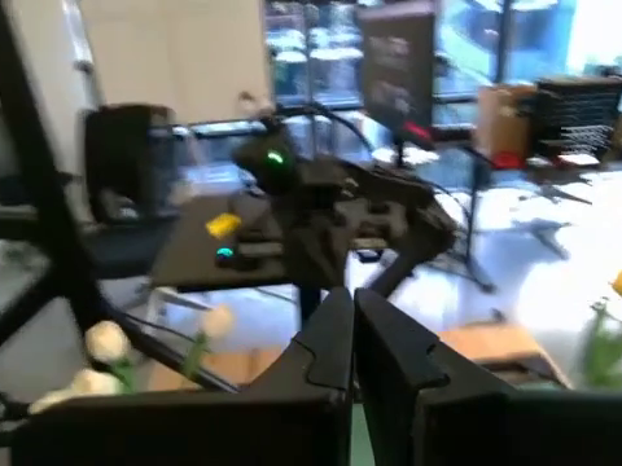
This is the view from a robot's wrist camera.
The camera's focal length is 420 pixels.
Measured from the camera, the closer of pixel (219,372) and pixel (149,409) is pixel (149,409).
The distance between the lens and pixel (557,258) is 272 centimetres.
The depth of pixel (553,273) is 257 centimetres.
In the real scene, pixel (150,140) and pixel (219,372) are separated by 160 centimetres, point to point.
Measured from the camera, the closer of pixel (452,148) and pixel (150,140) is pixel (150,140).
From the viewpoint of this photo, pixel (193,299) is 241 centimetres away.
